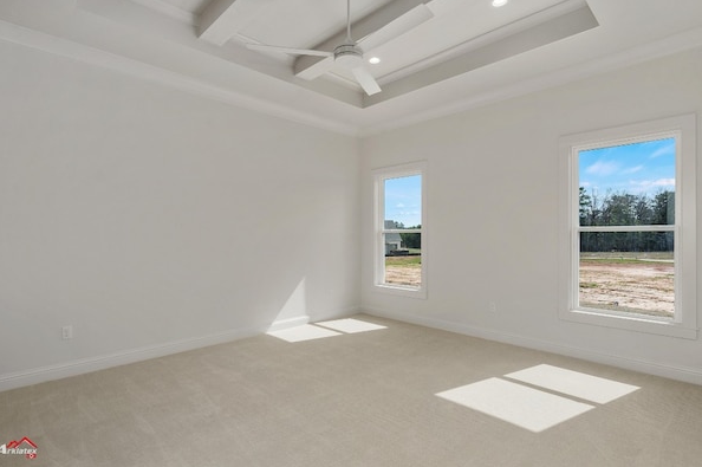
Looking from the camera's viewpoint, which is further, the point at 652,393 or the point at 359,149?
the point at 359,149

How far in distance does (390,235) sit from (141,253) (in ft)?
11.0

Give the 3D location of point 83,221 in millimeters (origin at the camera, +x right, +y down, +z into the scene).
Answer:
(-2390, -107, 3379)

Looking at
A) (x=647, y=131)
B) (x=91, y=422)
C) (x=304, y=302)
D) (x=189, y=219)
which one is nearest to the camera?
(x=91, y=422)

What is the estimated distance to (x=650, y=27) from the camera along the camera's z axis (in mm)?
2980

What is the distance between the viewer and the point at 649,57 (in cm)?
330

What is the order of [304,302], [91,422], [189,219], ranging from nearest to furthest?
[91,422]
[189,219]
[304,302]

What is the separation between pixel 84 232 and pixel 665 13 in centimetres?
504

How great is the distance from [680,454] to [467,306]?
2.57 meters

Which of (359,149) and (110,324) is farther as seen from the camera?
(359,149)

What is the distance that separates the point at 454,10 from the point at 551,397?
307 cm

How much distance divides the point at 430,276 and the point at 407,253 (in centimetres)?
63

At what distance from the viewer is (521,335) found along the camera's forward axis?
163 inches

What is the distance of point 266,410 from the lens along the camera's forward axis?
8.73 feet

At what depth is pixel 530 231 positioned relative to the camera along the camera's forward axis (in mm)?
4076

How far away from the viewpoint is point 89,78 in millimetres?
3408

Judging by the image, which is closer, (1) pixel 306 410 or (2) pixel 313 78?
(1) pixel 306 410

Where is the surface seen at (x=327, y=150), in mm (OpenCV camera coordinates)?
(-337, -1209, 5499)

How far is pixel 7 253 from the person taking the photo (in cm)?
303

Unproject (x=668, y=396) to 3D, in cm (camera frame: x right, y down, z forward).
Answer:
(239, 122, 285)

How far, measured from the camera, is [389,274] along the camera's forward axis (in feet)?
18.9

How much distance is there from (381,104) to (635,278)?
3289mm

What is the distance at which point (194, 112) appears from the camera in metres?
4.10
